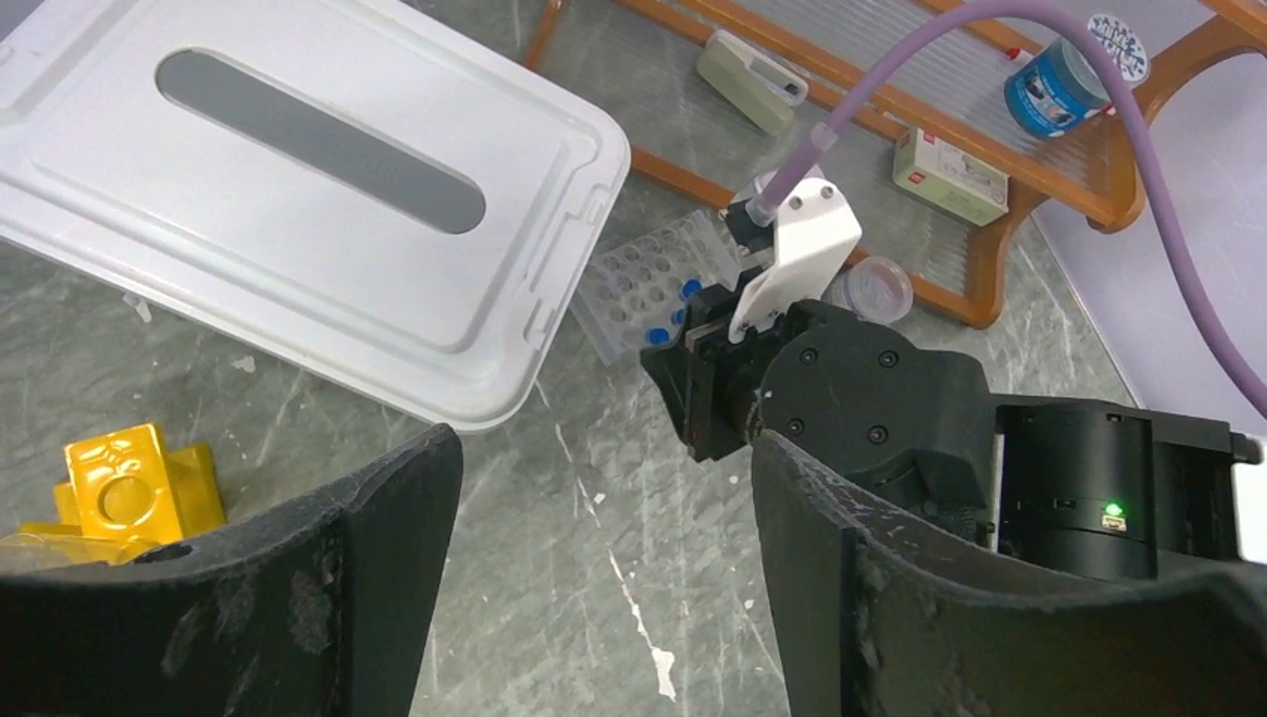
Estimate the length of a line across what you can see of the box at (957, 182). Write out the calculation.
Real size ~ 12.3 cm
Endpoints: (895, 149), (1007, 209)
Size in the image = sqrt((1007 - 895)**2 + (209 - 149)**2) = 127 px
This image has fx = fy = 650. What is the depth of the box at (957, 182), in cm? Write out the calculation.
Distance = focal length * real size / size in the image = 650 * 12.3 / 127 = 63.0 cm
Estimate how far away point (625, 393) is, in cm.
50.9
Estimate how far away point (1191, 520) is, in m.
0.221
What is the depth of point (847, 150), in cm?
65.0
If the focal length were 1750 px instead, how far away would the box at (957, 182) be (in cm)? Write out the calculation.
Distance = focal length * real size / size in the image = 1750 * 12.3 / 127 = 169.5 cm
